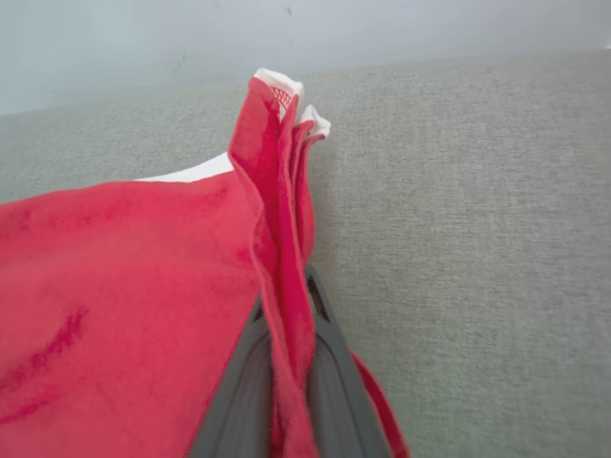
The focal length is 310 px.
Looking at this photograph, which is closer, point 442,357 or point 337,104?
point 442,357

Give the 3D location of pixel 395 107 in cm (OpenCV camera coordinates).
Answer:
(5.8, -7.8, 20.4)

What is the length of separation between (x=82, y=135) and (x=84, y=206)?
13.5cm

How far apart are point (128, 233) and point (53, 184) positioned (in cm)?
12.4

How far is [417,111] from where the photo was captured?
0.653 feet

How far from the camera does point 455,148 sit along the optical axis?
0.18m

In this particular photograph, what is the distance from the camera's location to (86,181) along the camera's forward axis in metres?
0.23

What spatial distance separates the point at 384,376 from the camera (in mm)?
144

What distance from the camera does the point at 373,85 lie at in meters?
0.22

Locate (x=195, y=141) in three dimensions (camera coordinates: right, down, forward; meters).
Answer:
(-0.081, -0.065, 0.229)

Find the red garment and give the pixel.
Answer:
[79, 287]

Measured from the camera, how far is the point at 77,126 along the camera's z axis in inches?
10.92

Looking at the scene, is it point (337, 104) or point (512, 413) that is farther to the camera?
point (337, 104)

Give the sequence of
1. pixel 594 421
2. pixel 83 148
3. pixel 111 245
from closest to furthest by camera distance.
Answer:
1. pixel 594 421
2. pixel 111 245
3. pixel 83 148

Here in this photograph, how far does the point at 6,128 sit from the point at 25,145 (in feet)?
0.21

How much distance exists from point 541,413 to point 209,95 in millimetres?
284

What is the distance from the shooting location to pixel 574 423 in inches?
4.89

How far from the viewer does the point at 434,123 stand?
19.3 centimetres
